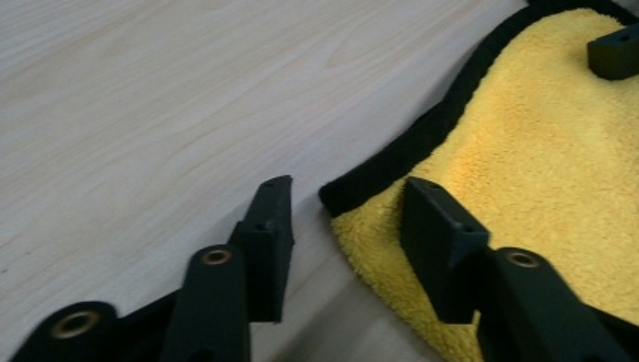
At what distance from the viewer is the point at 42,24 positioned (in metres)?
0.151

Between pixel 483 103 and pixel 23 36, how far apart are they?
0.667 ft

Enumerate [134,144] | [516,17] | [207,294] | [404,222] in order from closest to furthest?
1. [207,294]
2. [404,222]
3. [134,144]
4. [516,17]

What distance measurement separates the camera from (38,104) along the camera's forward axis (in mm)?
131

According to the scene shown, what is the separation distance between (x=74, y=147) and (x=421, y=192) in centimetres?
12.6

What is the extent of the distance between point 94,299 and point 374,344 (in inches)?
3.41

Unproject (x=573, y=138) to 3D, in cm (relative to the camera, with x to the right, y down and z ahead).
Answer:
(9.7, -1.6, 12.3)

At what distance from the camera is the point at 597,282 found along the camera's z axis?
92 millimetres

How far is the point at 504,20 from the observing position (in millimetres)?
168

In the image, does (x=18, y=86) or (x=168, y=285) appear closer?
(x=168, y=285)

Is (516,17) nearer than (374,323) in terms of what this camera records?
No

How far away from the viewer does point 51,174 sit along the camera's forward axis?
117mm

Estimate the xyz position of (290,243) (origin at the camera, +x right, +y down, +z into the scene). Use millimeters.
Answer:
(-9, 19, 101)

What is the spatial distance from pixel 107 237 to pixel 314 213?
69mm

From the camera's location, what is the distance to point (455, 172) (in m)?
0.107

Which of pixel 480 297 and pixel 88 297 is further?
pixel 88 297

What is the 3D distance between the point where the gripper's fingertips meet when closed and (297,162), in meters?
0.027

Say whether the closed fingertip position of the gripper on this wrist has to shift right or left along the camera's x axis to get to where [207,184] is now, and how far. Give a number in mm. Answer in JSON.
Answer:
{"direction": "left", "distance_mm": 51}

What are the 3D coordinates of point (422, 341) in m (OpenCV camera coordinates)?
(0.030, 0.047, 0.095)

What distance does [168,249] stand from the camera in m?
0.108

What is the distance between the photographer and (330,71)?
0.494 feet

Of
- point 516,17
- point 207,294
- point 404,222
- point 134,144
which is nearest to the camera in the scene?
point 207,294

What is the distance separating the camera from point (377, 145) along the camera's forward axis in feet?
0.439

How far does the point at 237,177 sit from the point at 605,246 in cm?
12.1

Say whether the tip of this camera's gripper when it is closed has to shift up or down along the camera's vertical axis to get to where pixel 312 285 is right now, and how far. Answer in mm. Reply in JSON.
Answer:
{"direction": "down", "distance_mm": 26}

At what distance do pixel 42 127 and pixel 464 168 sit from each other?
0.158m

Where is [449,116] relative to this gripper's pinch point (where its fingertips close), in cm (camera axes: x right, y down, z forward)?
(3.8, -3.1, 0.6)
